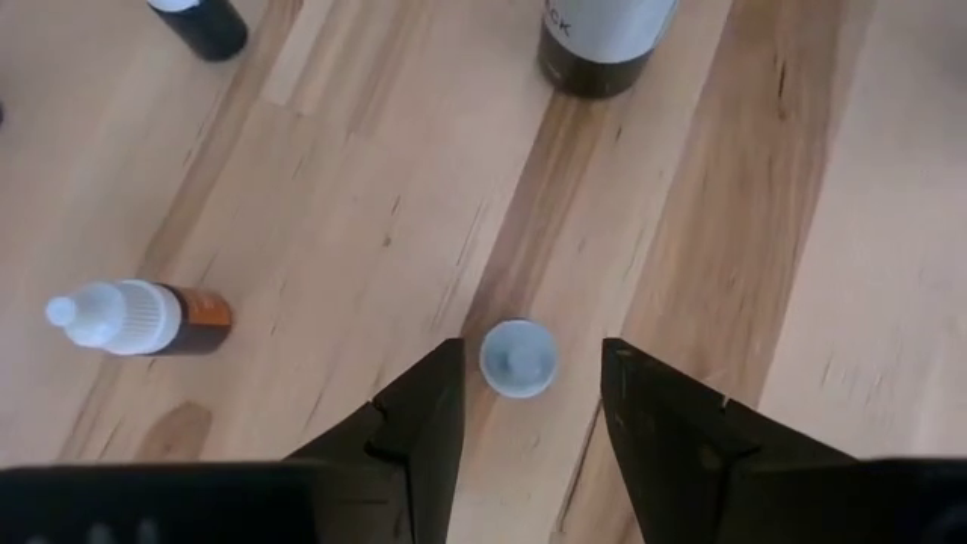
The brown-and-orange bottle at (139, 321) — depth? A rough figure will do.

0.11 m

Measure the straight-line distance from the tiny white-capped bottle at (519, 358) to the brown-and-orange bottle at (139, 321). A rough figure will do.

0.09 m

